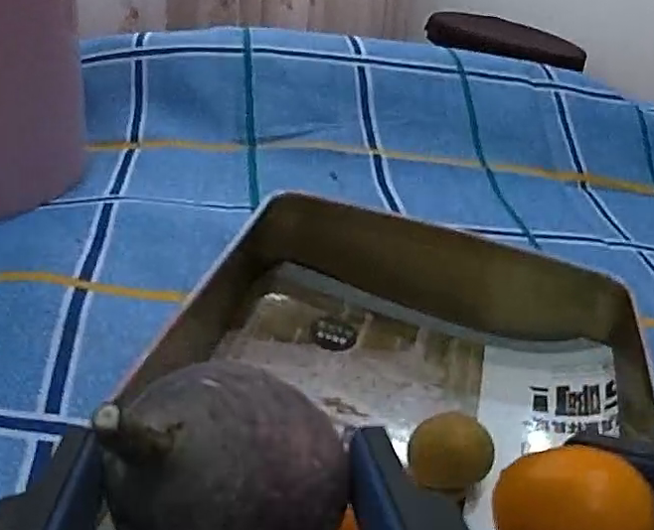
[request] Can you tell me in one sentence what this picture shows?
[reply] A gripper's dark jaws are around a dusky purple, round fruit or vegetable with a short stem, over a metal tray holding an orange fruit and a small brownish-yellow ball-like item, on a table with a blue checked cloth.
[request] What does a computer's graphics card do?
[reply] It produces the images that are shown on the screen.
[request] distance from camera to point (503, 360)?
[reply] Approximately 0.238 m
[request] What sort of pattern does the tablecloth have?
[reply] It has a checked pattern of crossing navy, white, green and yellow lines on blue.
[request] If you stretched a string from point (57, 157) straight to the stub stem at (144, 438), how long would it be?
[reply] Approximately 0.255 m
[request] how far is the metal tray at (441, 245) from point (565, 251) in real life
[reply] Approximately 0.129 m
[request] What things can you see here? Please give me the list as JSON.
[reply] ["purple round fruit or vegetable with a stem", "orange fruit", "small brownish-yellow round item", "metal tray", "printed sheet in the tray", "gripper jaws", "blue checked tablecloth", "pinkish rounded object", "dark brown rounded object in the background"]
